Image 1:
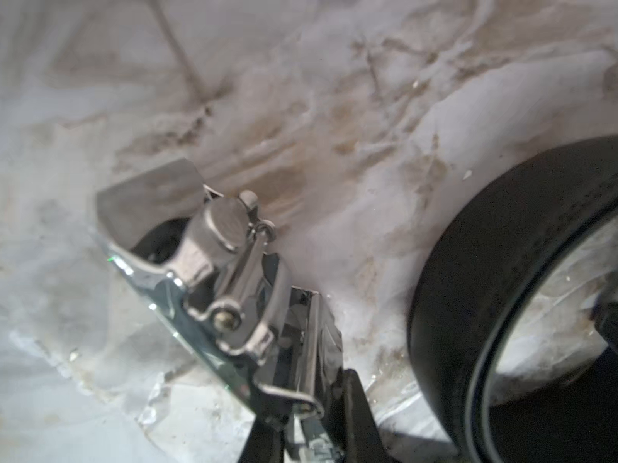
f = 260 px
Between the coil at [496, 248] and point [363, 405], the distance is 6.0 cm.
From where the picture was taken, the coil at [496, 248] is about 8.3 cm away.
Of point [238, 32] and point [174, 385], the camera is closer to point [238, 32].
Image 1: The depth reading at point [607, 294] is 13.0 cm.
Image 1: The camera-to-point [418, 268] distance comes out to 10.4 cm.
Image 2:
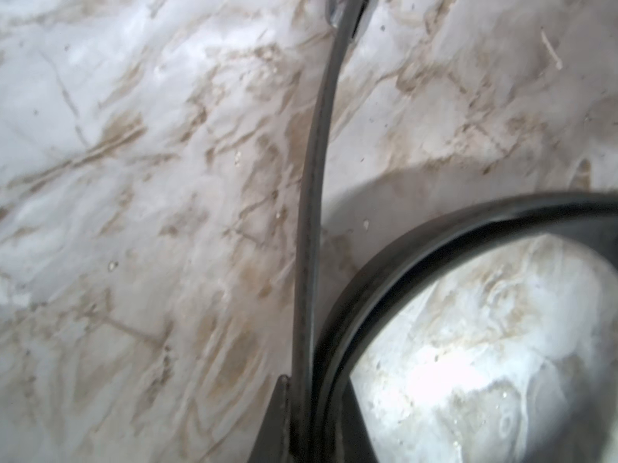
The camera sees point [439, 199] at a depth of 11.2 cm.
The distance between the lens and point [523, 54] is 12.2 cm.
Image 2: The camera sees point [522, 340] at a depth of 10.8 cm.
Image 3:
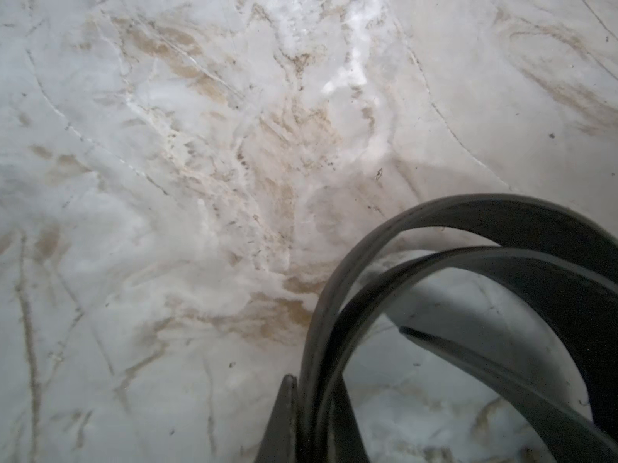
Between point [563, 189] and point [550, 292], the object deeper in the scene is point [563, 189].
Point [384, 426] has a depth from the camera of 9.9 cm.
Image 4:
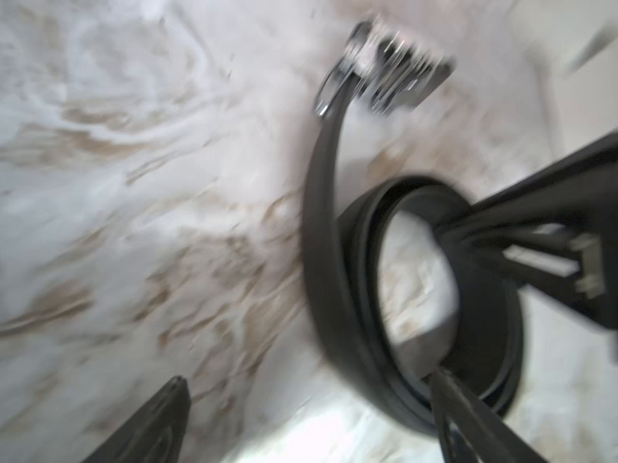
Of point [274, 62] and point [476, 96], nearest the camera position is point [274, 62].
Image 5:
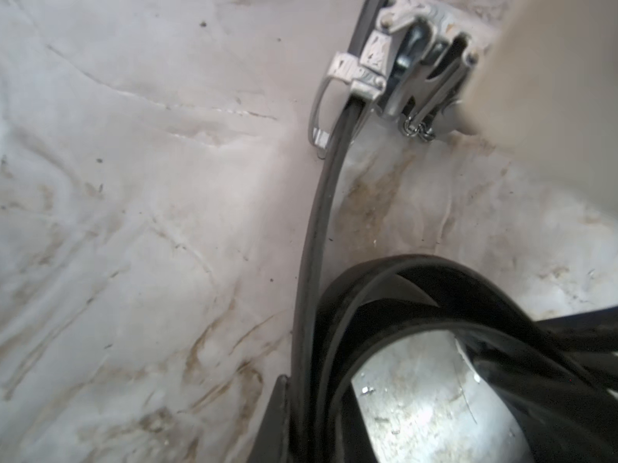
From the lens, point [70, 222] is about 9.6 cm away.
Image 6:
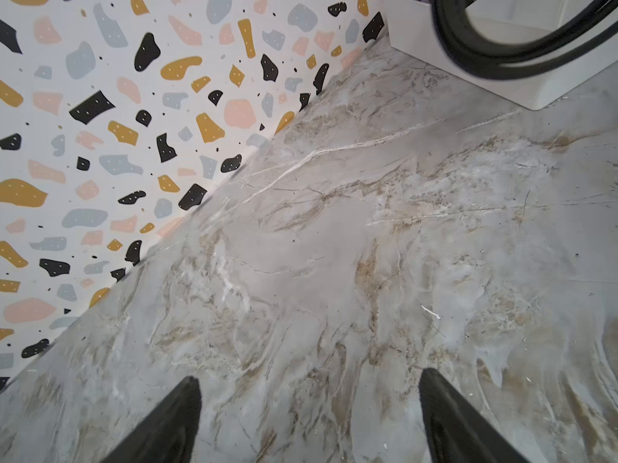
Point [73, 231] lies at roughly 42.4 cm from the camera.
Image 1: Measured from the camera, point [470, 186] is 9.9 cm away.
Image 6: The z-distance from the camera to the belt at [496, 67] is 32.2 cm.
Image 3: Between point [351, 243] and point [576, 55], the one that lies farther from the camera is point [576, 55].
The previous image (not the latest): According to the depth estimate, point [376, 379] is 10.3 cm from the camera.
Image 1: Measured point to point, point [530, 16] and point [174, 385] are 17.0 cm apart.
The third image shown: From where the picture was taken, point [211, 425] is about 9.1 cm away.
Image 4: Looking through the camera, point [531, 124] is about 29.2 cm away.
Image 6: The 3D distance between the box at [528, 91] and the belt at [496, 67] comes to 4.6 cm.
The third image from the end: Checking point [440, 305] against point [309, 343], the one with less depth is point [309, 343].
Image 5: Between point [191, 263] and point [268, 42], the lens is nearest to point [191, 263].
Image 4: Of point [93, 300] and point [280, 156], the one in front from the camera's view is point [93, 300].
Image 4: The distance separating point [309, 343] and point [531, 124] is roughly 33.0 cm.
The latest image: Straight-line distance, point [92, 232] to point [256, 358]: 37.9 cm.
